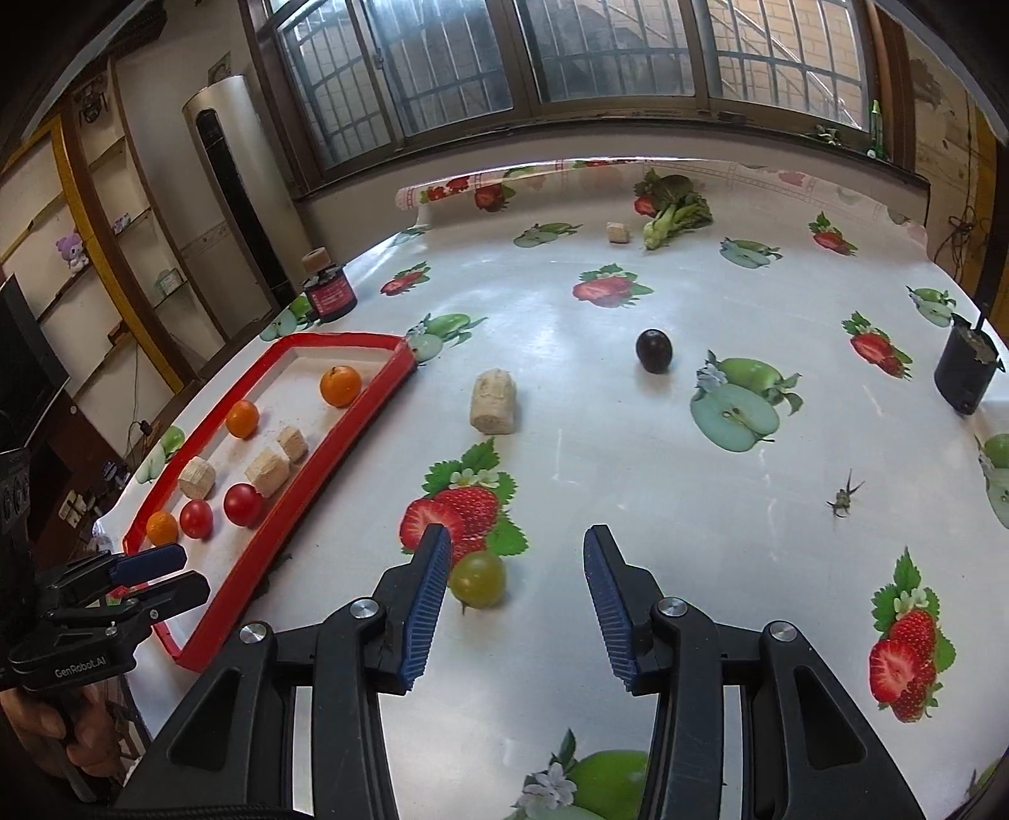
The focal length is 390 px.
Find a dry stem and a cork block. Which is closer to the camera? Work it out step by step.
Dry stem: pixel (844, 496), depth ~ 15.8 cm
Cork block: pixel (494, 402), depth ~ 23.0 cm
Comparison: 15.8 < 23.0
Closer to the camera: dry stem
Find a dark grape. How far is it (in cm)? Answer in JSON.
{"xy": [654, 351], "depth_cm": 24.0}
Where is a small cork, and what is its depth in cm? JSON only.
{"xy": [618, 232], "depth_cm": 40.0}
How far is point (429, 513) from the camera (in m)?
0.22
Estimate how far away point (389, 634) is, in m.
0.07
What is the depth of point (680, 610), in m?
0.07
